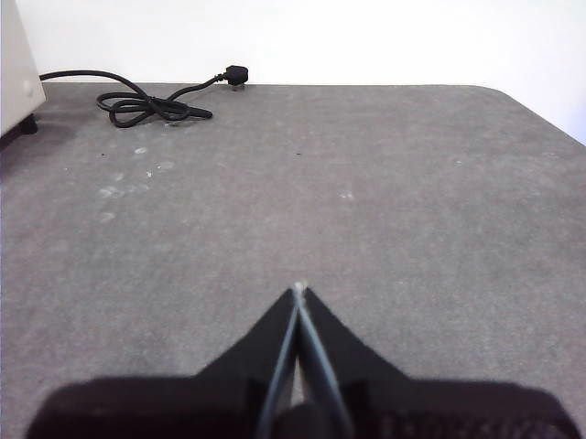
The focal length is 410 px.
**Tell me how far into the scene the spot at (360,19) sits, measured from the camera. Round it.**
66cm

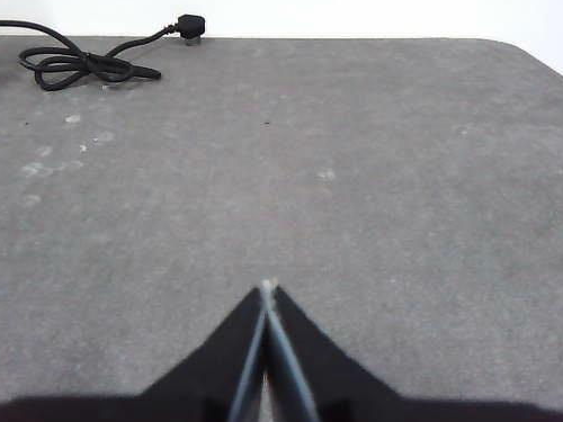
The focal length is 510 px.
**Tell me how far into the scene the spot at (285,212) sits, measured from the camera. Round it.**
37cm

